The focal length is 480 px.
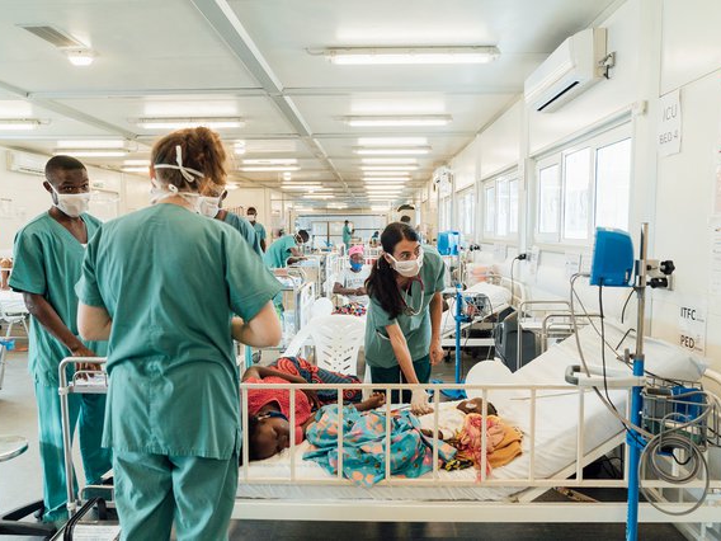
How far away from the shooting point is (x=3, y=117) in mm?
5663

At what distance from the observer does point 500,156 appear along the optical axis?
547 cm

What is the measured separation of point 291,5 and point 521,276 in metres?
3.27

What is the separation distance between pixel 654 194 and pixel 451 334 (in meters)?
2.68

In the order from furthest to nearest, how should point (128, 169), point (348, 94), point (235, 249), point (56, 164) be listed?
point (128, 169) > point (348, 94) > point (56, 164) > point (235, 249)

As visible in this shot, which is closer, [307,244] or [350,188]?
[307,244]

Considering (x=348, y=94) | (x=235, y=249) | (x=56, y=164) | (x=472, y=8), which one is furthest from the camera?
(x=348, y=94)

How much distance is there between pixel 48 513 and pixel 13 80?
3691 mm

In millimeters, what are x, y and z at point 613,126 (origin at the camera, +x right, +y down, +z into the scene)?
(1603, -911, 3005)

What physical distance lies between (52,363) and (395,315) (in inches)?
61.9

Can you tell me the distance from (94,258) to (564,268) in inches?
130

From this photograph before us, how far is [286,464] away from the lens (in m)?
1.94

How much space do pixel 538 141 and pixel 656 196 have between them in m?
2.01

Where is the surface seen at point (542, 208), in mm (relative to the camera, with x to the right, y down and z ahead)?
(1710, -577, 4470)

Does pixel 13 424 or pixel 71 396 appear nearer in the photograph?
pixel 71 396

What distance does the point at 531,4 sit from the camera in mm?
2814

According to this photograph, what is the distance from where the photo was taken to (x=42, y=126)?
19.6 ft

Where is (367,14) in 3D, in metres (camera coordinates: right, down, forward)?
(0.04, -1.58, 2.96)

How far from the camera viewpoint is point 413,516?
1.80 m

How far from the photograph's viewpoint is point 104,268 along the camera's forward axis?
4.10ft

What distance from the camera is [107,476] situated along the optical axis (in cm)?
224

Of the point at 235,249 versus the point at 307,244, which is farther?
the point at 307,244

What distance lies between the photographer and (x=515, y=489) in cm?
185
